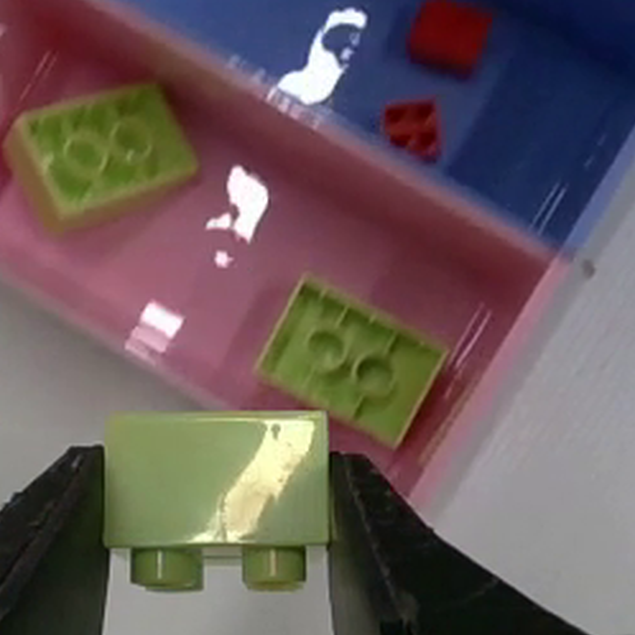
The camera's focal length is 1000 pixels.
Would the robot find the yellow-green lego @ 98,156 narrow enough for its fingers, which open to 0.6 inches?
(A) Yes
(B) No
B
If the robot picked up the yellow-green lego @ 98,156 and carried it over to the pink container @ 182,284, would it move up or down in the image?
(A) up
(B) down
B
Does the yellow-green lego @ 98,156 need to be pushed right or left to be horizontally centred in the photo?
(A) right
(B) left
A
which way would the pink container @ 182,284 have to go, left or right, to be in the middle of the frame horizontally?
(A) right
(B) left
A
